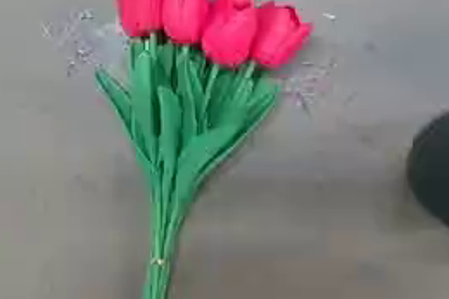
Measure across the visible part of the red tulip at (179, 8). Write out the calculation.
Actual size ≈ 3.4 cm
Endpoints: (163, 8), (208, 8)
Size in the image = 208 − 163 = 45 px
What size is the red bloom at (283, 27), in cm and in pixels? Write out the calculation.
Actual size ≈ 4.5 cm
Endpoints: (277, 65), (288, 6)
Size in the image = √((288 − 277)² + (65 − 6)²) = 60 px
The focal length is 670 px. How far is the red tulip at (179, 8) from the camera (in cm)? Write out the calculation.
Distance = focal length × actual size ÷ size in the image = 670 × 3.4 ÷ 45 = 50.6 cm
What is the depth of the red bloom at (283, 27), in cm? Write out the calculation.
Distance = focal length × actual size ÷ size in the image = 670 × 4.5 ÷ 60 = 50.2 cm
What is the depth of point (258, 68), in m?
0.540
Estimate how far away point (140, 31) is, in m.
0.522
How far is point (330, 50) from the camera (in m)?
0.539
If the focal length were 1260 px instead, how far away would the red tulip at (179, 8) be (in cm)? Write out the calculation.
Distance = focal length × actual size ÷ size in the image = 1260 × 3.4 ÷ 45 = 95.2 cm
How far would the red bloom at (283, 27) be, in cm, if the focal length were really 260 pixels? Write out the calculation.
Distance = focal length × actual size ÷ size in the image = 260 × 4.5 ÷ 60 = 19.5 cm
